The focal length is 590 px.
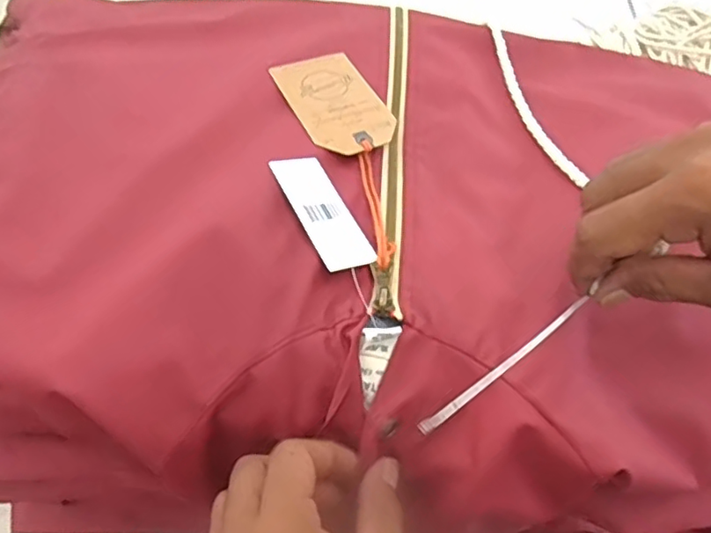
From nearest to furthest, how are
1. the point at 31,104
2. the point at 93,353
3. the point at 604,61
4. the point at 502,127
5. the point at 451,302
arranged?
the point at 93,353 → the point at 451,302 → the point at 31,104 → the point at 502,127 → the point at 604,61

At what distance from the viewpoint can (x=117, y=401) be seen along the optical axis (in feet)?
0.902

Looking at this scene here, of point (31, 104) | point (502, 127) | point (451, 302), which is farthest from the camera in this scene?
point (502, 127)

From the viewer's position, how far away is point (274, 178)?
33.8 centimetres

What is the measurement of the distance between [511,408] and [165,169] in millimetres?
230

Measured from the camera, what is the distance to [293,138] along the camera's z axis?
36.8 cm

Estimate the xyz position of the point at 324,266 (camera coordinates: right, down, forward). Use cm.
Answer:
(-1.7, 0.0, 31.1)

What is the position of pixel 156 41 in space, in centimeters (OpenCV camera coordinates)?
(-14.0, -15.8, 41.3)

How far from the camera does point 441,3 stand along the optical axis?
3.617 ft

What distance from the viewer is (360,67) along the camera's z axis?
1.378 feet

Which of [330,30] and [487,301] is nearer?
[487,301]

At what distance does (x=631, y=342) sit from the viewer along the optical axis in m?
0.319

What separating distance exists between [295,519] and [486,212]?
8.32 inches

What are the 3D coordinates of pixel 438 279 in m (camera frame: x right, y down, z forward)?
(0.046, 0.007, 0.323)

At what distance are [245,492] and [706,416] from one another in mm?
246

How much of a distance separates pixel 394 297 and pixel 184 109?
0.597 feet

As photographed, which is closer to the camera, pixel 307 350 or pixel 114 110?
pixel 307 350

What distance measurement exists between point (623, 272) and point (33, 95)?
0.352 m

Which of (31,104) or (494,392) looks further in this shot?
(31,104)

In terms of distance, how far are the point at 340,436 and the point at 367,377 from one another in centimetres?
3.4

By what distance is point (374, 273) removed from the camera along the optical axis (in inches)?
12.46

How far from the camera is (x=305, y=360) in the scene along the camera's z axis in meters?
0.295

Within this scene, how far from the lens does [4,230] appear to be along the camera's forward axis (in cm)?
30.2
